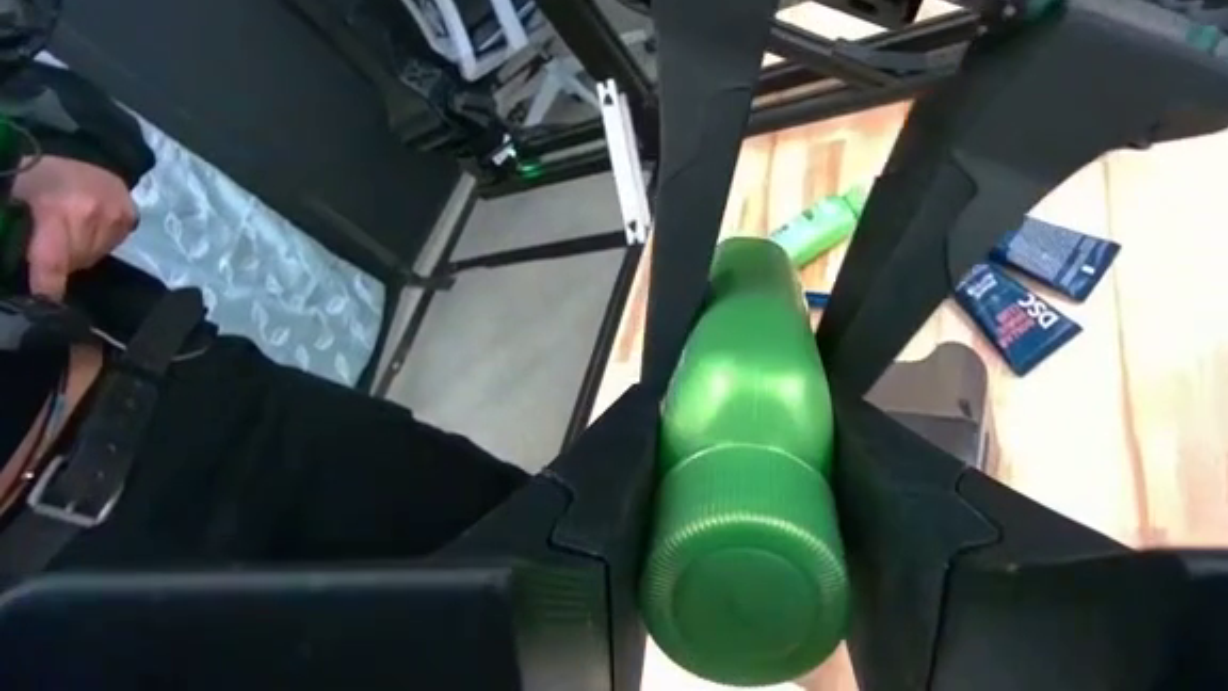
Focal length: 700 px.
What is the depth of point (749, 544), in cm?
6.7
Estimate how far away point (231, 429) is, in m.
0.660
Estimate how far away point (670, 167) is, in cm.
10.0
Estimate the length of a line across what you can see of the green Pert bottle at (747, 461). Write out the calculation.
Physical span ≈ 2.1 cm
Edges: (659, 461), (830, 461)
Span in pixels = 830 − 659 = 171 px
